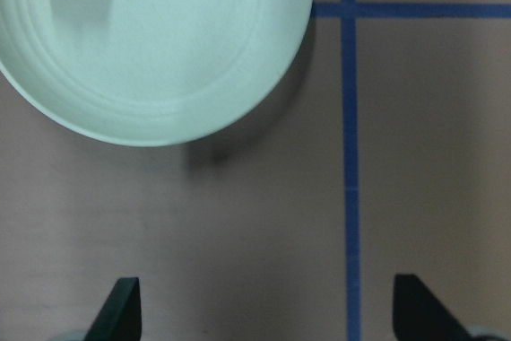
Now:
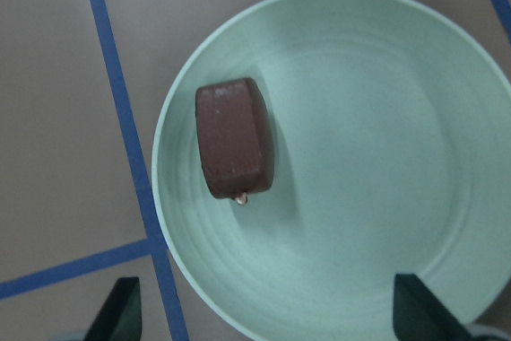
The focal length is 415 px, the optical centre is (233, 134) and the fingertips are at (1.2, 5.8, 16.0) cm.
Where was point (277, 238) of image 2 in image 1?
[85, 35]
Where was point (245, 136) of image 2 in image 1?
out of view
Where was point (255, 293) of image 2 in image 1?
[48, 73]
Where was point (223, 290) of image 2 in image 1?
[18, 60]
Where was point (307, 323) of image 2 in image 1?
[86, 108]
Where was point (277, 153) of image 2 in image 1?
out of view
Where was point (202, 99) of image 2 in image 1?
out of view
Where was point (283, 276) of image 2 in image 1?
[80, 69]
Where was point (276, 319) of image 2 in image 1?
[60, 97]
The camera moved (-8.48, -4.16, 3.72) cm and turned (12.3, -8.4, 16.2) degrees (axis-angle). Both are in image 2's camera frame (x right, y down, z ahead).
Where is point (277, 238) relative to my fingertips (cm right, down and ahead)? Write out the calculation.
Match in image 1: (85, 35)
Lens distortion: small
Without the rotation = (85, 35) rotated by (-12.3, 8.4, -16.2) degrees = (144, 161)
Shift in x = 144 - 277 = -133 px
Pixels from centre = 144 - 233 = -89 px
Depth = (focal length * move right - pixels from centre * move ahead) / shift = (415 * (-8.48) - (-89) * 3.72) / (-133) = (-3519.2 - (-331.08)) / (-133) = -3188.12 / (-133) = 24.0 cm
Right of the camera = (x - centre x) * depth / focal length = (277 - 233) * 24.0 / 415 = 2.5 cm
Down from the camera = (y - centre y) * depth / focal length = (238 - 134) * 24.0 / 415 = 6.0 cm
From the fingertips = (right, down, depth) - fingertips = (2.5, 6.0, 24.0) - (1.2, 5.8, 16.0) = (1.3, 0.2, 8.0) cm
Between the fingers? no
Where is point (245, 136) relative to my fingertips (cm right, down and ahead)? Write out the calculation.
Match in image 1: out of view, so can't triangulate
Estimated depth ≈ 20.9 cm
Right of the camera = (x - centre x) * depth / focal length = (245 - 233) * 20.9 / 415 = 0.6 cm
Down from the camera = (y - centre y) * depth / focal length = (136 - 134) * 20.9 / 415 = 0.1 cm
From the fingertips = (right, down, depth) - fingertips = (0.6, 0.1, 20.9) - (1.2, 5.8, 16.0) = (-0.6, -5.7, 4.9) cm
Between the fingers? no
